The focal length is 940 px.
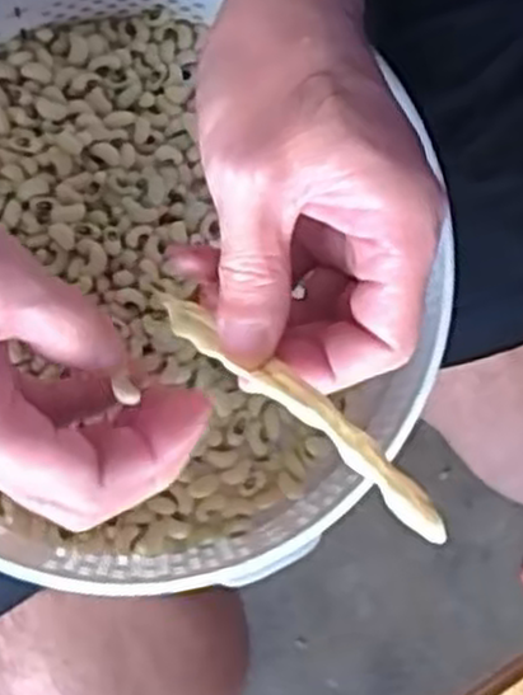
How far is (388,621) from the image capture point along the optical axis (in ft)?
2.853

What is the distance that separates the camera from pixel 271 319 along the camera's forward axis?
0.925 ft

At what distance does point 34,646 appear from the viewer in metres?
0.376

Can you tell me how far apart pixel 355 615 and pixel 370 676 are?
4.9 cm

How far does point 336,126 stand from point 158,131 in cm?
14.1

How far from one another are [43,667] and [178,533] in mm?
73

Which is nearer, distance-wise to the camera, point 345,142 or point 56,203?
point 345,142

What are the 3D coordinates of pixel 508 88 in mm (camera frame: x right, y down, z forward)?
(104, -110, 398)

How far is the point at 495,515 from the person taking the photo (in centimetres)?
85.9

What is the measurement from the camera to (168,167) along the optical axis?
387 millimetres

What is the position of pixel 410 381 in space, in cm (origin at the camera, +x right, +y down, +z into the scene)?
(5.1, 1.1, 34.0)

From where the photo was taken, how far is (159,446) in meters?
0.298

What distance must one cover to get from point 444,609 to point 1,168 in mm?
614

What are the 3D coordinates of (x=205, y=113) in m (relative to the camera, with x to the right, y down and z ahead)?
(-0.017, -0.070, 0.274)

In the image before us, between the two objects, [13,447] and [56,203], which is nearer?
[13,447]

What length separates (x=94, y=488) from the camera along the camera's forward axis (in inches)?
11.20

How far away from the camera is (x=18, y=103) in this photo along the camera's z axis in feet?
1.254

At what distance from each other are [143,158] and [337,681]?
587mm

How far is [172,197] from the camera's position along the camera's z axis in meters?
0.384
